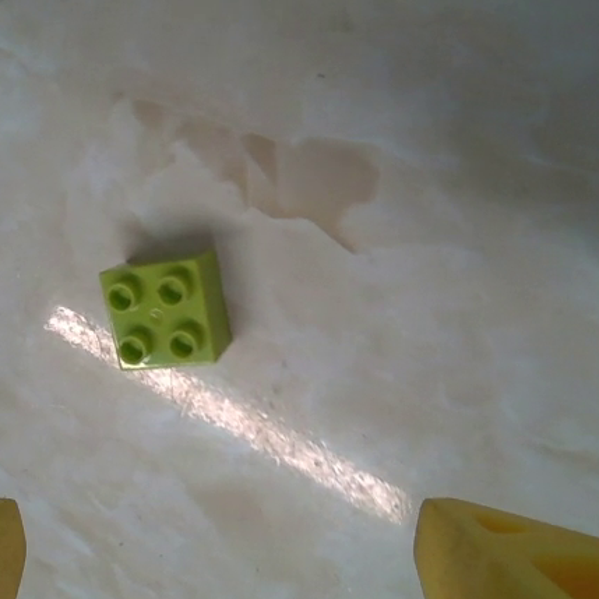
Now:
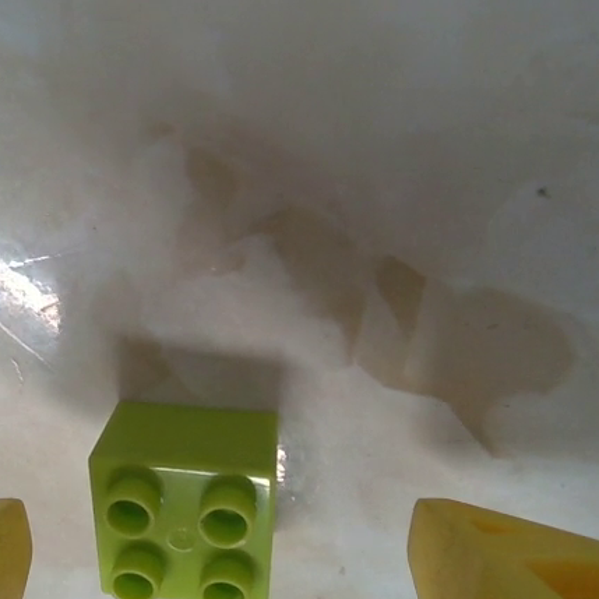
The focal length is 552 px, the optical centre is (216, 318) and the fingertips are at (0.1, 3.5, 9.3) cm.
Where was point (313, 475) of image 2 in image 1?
[248, 291]
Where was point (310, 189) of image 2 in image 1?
[199, 106]
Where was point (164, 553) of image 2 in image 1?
[150, 331]
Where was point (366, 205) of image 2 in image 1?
[230, 107]
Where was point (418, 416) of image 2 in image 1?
[297, 234]
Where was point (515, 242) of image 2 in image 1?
[316, 107]
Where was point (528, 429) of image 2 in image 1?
[368, 228]
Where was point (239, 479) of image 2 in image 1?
[178, 266]
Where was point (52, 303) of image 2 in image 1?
[80, 208]
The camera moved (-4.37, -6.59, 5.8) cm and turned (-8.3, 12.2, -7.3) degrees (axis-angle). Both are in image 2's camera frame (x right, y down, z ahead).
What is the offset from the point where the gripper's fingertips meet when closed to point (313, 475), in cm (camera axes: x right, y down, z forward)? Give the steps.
Match in image 1: (248, 291)
Lens distortion: small
Corrected for the turn = (248, 291) rotated by (8.3, -12.2, 7.3) degrees = (138, 206)
Parallax in y = 206 - 475 = -269 px
Pixels from centre = 206 - 318 = -112 px
Depth = (focal length * move down - pixels from centre * move ahead) / parallax = (552 * (-6.59) - (-112) * 5.8) / (-269) = (-3637.68 - (-649.6)) / (-269) = -2988.08 / (-269) = 11.1 cm
Right of the camera = (x - centre x) * depth / focal length = (313 - 216) * 11.1 / 552 = 2.0 cm
Down from the camera = (y - centre y) * depth / focal length = (475 - 318) * 11.1 / 552 = 3.2 cm
From the fingertips = (right, down, depth) - fingertips = (2.0, 3.2, 11.1) - (0.1, 3.5, 9.3) = (1.9, -0.3, 1.8) cm
Between the fingers? no
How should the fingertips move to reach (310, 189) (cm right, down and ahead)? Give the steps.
Match in image 1: (199, 106)
Lens distortion: small
Corrected for the turn = (199, 106) rotated by (8.3, -12.2, 7.3) degrees = (109, -7)
Parallax in x = 109 - 310 = -201 px
Pixels from centre = 109 - 216 = -107 px
Depth = (focal length * move right - pixels from centre * move ahead) / parallax = (552 * (-4.37) - (-107) * 5.8) / (-201) = (-2412.24 - (-620.6)) / (-201) = -1791.64 / (-201) = 8.9 cm
Right of the camera = (x - centre x) * depth / focal length = (310 - 216) * 8.9 / 552 = 1.5 cm
Down from the camera = (y - centre y) * depth / focal length = (189 - 318) * 8.9 / 552 = -2.1 cm
From the fingertips = (right, down, depth) - fingertips = (1.5, -2.1, 8.9) - (0.1, 3.5, 9.3) = (1.4, -5.6, -0.4) cm
Between the fingers? no
